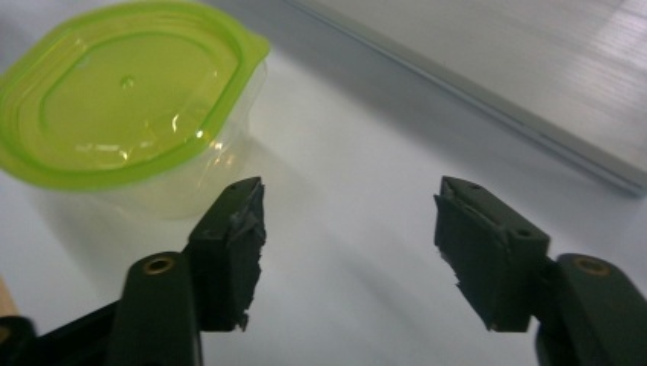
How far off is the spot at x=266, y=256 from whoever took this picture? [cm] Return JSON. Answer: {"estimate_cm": 15.8}
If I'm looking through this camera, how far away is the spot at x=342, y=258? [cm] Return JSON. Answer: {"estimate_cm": 15.6}
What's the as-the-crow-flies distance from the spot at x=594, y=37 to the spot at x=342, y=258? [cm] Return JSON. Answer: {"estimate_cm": 20.5}
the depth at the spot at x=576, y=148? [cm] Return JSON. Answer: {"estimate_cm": 16.9}
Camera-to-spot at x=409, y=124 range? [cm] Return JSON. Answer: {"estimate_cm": 19.4}
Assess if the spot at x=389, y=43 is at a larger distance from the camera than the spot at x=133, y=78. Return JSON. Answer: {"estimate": true}
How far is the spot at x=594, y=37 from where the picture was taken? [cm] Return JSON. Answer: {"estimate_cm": 20.1}
